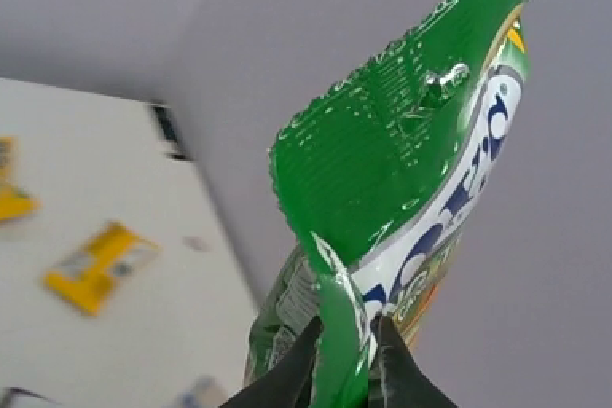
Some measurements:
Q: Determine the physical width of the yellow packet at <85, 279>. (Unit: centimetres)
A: 6.4 centimetres.
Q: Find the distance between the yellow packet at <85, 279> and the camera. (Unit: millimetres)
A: 686 millimetres.
